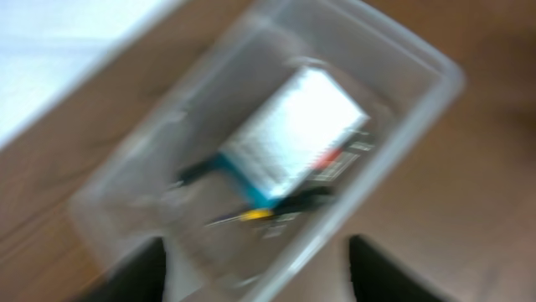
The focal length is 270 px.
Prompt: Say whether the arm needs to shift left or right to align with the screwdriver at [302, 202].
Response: Right.

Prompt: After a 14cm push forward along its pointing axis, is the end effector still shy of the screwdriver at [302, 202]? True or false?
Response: True.

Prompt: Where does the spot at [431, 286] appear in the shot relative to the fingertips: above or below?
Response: Below.

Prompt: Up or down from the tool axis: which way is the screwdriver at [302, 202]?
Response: Down.

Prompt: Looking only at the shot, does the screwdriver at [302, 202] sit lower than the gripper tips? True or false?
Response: False.

